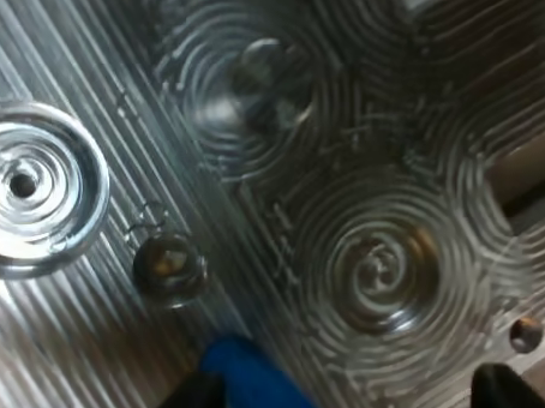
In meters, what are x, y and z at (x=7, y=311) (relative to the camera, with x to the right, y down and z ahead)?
(-0.060, 0.025, 0.171)

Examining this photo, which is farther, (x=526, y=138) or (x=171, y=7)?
(x=526, y=138)

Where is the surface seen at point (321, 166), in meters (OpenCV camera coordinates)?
(0.012, -0.009, 0.182)

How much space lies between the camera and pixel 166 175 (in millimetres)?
175

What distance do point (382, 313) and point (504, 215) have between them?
1.81 inches

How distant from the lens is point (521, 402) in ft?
0.32

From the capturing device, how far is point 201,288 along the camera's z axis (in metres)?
0.18

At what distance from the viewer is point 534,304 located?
0.660 feet

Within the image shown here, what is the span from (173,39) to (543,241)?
0.369ft

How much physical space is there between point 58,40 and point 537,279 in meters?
0.14

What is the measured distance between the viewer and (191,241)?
17.8 centimetres

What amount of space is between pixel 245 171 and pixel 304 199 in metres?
0.02

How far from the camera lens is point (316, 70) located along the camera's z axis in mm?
179

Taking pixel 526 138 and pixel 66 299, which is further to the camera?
pixel 526 138

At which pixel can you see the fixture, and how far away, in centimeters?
(373,258), 18.9 centimeters

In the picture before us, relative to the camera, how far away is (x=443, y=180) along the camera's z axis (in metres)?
0.19

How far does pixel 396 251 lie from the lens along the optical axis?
190 millimetres
